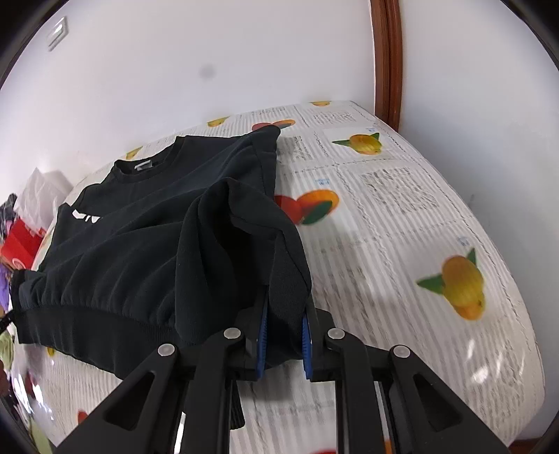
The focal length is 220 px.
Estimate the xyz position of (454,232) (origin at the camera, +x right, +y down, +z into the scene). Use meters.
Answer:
(0.177, -0.007, 0.172)

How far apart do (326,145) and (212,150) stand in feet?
0.588

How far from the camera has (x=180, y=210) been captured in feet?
0.738

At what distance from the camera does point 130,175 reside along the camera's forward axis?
30.7 centimetres

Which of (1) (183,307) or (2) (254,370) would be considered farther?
(1) (183,307)

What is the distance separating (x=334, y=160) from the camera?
0.265m

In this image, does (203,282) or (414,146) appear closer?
(203,282)

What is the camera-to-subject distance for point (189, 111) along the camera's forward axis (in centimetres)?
41.2

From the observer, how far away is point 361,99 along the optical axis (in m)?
0.444

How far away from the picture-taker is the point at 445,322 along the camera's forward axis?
124mm

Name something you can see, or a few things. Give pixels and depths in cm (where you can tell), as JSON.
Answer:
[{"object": "sweatshirt", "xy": [140, 244]}, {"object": "bed cover", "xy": [402, 217], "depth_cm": 19.3}]

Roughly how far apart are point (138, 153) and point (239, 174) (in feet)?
1.270

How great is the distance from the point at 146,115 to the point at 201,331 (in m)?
0.541

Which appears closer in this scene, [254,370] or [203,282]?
[254,370]

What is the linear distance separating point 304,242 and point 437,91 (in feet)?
1.379

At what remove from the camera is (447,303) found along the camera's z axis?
0.133 meters

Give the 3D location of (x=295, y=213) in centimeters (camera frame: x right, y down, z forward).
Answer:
(1.2, -2.6, 21.3)

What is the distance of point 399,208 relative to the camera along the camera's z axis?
0.658 ft
